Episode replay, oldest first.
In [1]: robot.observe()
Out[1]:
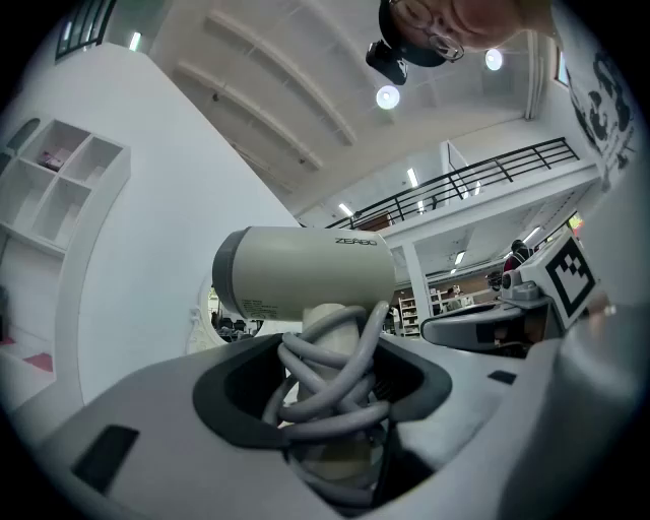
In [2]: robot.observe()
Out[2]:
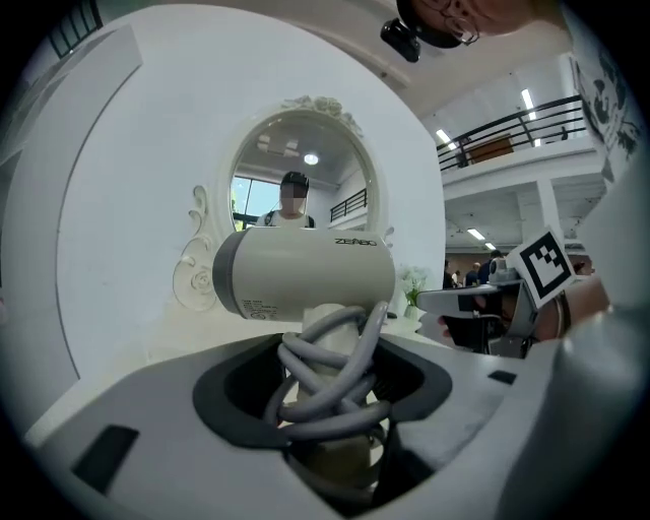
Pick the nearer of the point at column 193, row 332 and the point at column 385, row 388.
Pretty sure it's the point at column 385, row 388.

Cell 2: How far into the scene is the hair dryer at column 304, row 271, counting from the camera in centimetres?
Looks like 10 cm.

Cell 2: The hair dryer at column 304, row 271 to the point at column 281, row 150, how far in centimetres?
roughly 48 cm

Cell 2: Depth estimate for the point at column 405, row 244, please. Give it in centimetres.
I'd say 60 cm.

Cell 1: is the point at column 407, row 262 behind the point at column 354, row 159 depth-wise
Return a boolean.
False

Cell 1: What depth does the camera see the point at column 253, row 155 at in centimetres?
About 406 cm from the camera.

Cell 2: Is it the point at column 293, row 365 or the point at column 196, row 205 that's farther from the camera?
The point at column 196, row 205 is the farther one.

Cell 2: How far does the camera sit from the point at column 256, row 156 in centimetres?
Roughly 37 cm.

